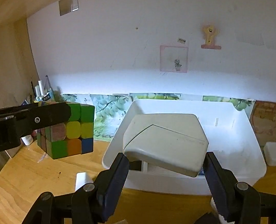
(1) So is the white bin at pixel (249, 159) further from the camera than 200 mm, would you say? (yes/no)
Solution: yes
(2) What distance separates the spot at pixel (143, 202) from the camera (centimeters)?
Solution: roughly 29.3 cm
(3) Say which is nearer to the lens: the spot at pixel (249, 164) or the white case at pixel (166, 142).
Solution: the white case at pixel (166, 142)
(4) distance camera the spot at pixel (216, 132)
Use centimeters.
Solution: roughly 41.8 cm
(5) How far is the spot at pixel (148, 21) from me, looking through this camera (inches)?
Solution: roughly 13.7 in
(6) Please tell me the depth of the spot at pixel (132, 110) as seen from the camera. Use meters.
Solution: roughly 0.444 m
